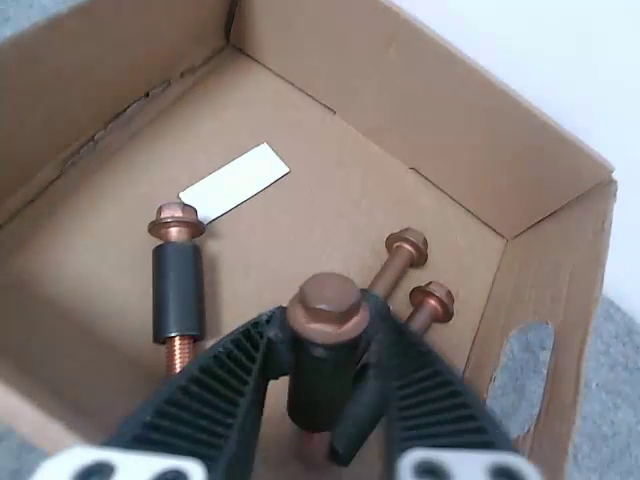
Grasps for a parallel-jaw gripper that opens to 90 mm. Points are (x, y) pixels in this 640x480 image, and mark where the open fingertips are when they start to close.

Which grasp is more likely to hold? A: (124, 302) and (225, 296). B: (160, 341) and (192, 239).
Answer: A

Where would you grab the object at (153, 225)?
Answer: [[116, 290], [232, 284]]

